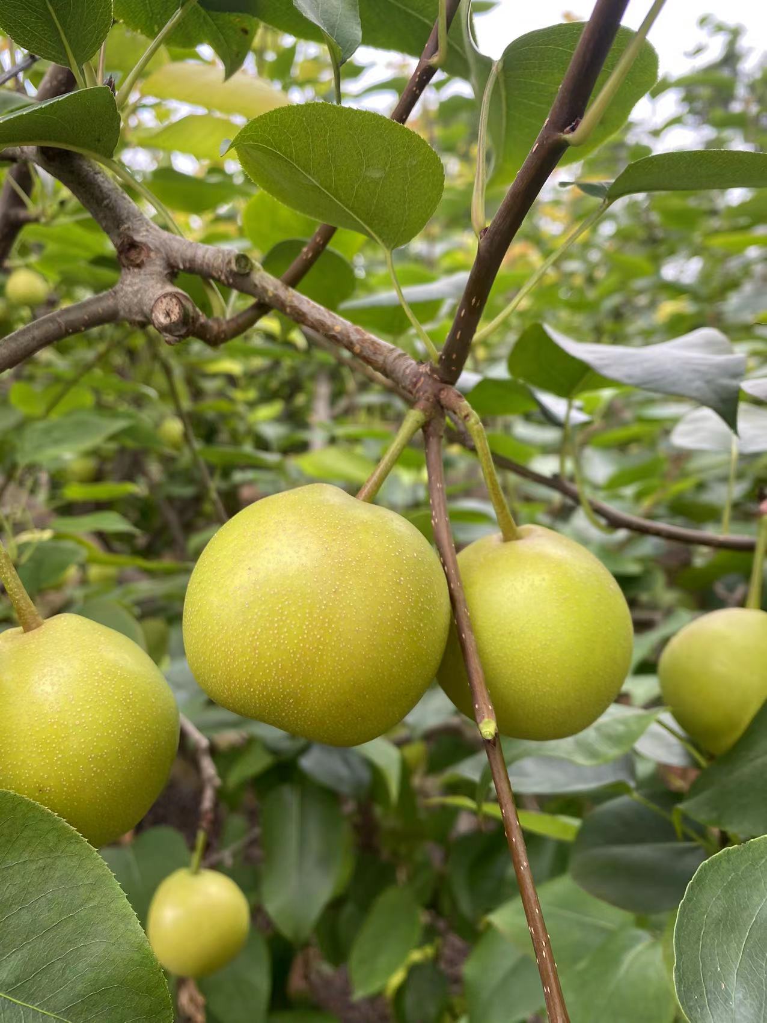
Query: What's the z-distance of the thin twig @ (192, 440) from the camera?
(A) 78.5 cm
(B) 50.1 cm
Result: B
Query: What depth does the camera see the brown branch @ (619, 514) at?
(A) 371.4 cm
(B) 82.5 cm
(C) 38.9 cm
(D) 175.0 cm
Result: C
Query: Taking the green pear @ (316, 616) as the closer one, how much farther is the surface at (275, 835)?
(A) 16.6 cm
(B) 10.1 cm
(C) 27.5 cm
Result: C
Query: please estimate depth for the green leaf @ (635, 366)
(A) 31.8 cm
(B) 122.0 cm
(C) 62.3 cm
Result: A
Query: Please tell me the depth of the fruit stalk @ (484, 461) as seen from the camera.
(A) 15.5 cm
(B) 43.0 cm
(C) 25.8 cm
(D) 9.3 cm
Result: C
